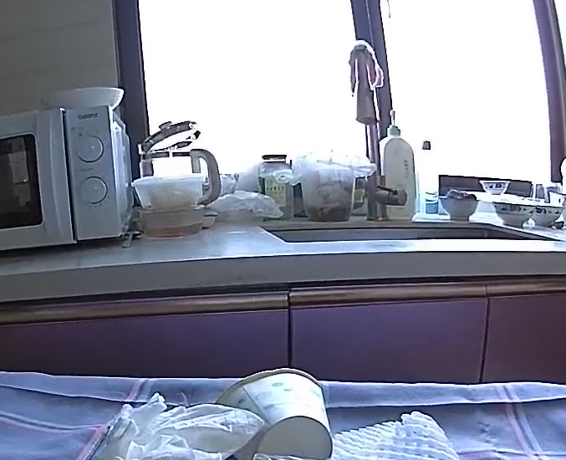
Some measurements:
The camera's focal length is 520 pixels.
the microwave at [4, 186] depth (from camera) - 0.818 m.
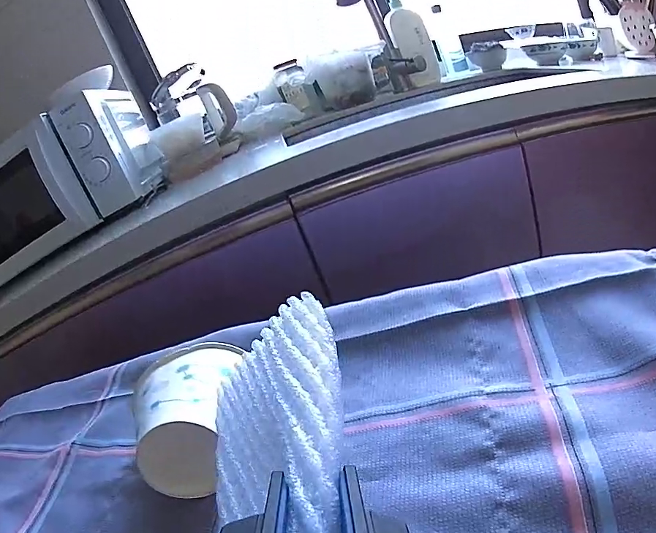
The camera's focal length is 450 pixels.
the spot at pixel [529, 473] depth (from camera) - 0.157 m.
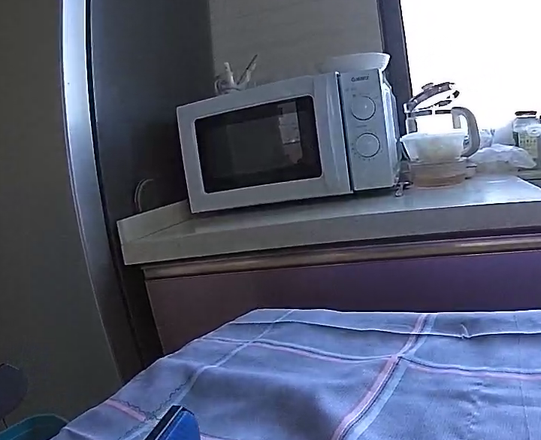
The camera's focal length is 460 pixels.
the spot at pixel [276, 46] depth (from camera) - 1.285 m.
